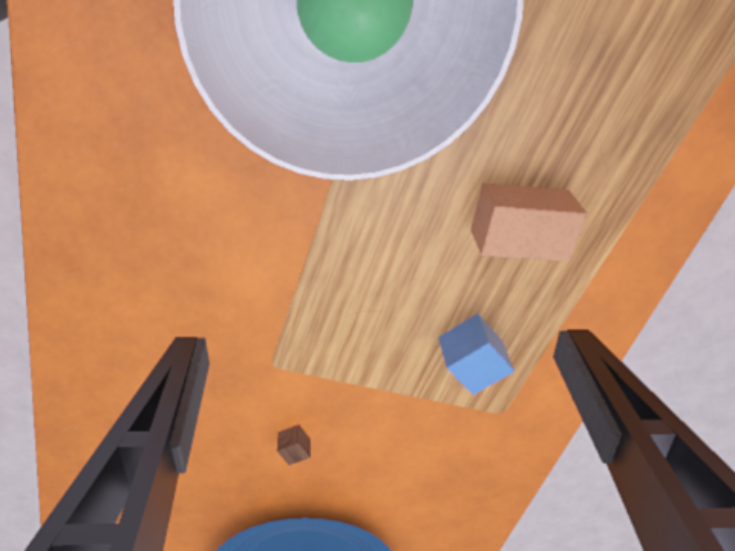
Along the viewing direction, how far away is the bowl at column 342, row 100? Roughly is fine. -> 402 mm
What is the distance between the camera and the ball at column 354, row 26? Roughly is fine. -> 325 mm
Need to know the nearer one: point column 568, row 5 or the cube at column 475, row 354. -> point column 568, row 5
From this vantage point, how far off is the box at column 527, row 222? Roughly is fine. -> 439 mm
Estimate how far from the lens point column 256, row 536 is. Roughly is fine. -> 674 mm
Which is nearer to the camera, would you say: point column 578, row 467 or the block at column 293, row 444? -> the block at column 293, row 444
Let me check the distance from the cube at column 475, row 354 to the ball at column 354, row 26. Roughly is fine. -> 281 mm
